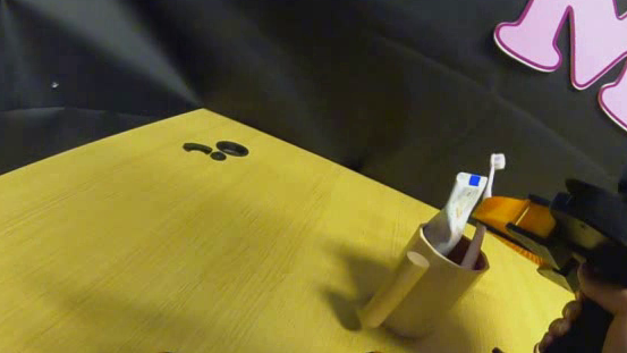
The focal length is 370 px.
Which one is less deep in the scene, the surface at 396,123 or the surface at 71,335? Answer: The surface at 71,335
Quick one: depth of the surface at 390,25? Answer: 19.4 inches
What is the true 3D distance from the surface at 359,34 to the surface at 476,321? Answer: 18.6 inches
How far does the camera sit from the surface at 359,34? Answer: 20.2 inches
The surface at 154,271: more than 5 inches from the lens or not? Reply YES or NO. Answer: YES
